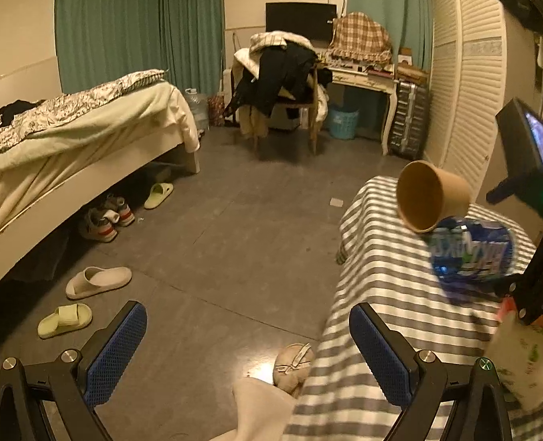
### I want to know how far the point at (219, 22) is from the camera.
2.20 m

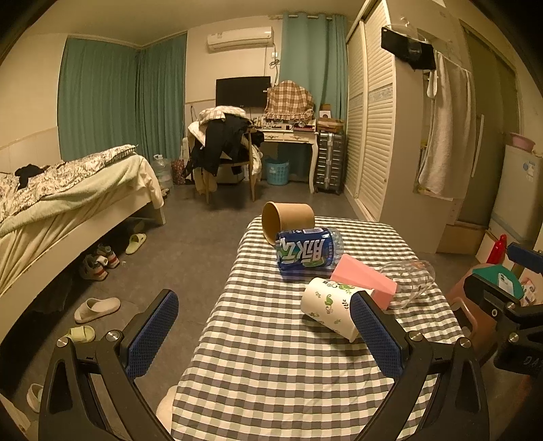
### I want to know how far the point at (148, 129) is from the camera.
2.78 m

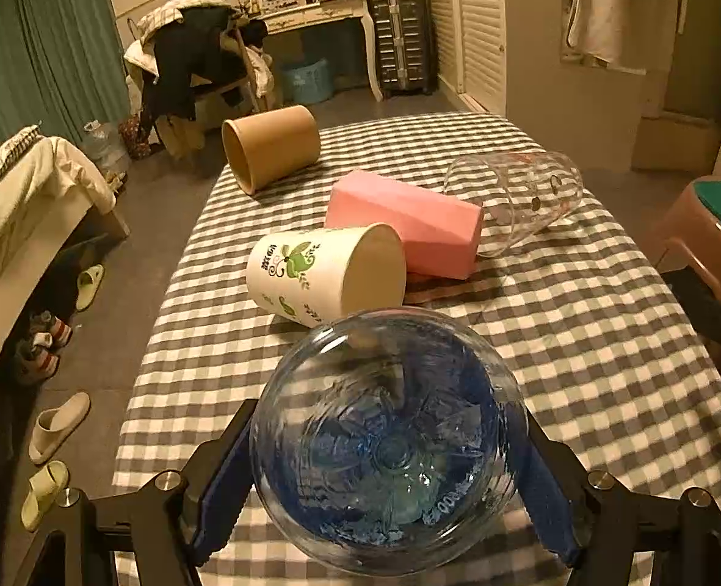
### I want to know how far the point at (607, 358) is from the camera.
0.18 m

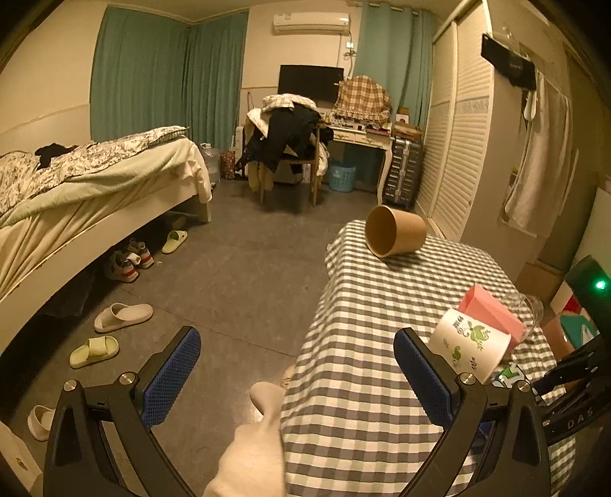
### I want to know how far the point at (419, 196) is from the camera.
2.12 m

